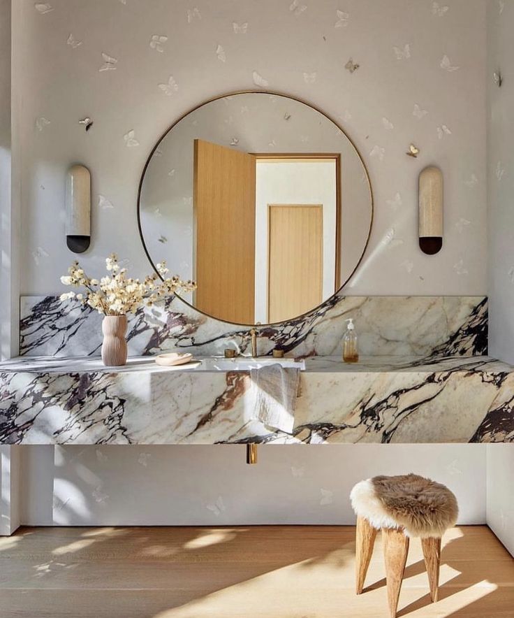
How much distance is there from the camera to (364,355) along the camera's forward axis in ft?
9.33

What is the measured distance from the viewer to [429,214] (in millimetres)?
2797

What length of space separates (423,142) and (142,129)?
1.38 m

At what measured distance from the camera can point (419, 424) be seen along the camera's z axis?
2316mm

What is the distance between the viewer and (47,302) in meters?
2.85

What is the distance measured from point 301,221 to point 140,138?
89 centimetres

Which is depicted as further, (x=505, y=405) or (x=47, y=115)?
(x=47, y=115)

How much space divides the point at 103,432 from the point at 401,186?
5.90 ft

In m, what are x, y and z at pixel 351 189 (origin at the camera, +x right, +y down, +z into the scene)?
(0.46, -0.58, 2.82)

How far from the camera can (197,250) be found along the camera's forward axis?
282 centimetres

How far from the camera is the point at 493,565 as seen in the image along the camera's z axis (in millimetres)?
2492

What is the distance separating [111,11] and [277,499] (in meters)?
2.54

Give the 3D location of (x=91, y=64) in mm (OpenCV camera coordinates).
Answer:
(-811, -1194, 2834)

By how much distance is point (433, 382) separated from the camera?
91.1 inches

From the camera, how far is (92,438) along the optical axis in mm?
2326

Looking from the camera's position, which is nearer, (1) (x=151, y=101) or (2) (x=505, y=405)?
(2) (x=505, y=405)

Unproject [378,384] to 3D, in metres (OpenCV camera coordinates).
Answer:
(0.49, 0.30, 2.32)

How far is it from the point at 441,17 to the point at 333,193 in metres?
1.01

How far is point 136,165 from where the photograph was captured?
2.84 m

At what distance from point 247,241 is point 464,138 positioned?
3.86 ft
